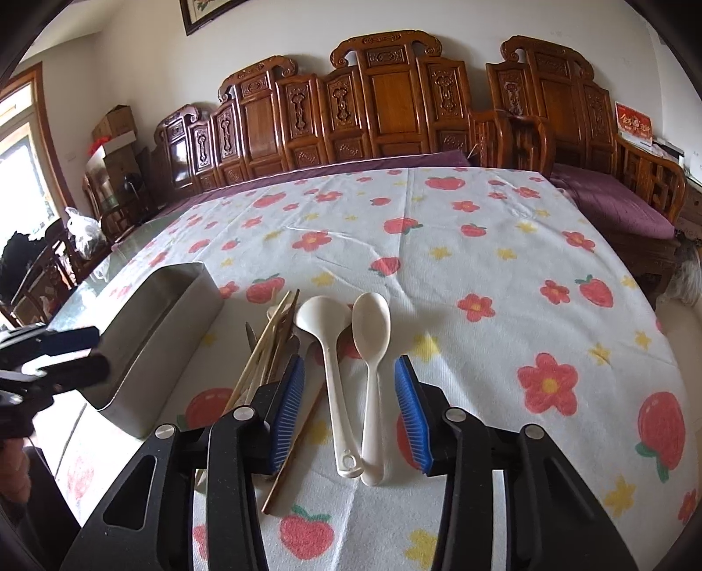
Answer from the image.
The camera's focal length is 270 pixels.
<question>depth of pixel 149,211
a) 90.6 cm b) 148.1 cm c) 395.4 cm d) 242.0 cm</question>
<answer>b</answer>
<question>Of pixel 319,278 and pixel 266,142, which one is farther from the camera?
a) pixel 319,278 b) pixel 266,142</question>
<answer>b</answer>
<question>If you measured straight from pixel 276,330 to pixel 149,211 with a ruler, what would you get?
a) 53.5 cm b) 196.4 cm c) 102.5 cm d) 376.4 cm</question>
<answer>b</answer>
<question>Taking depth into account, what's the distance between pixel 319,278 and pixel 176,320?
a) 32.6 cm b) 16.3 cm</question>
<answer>b</answer>
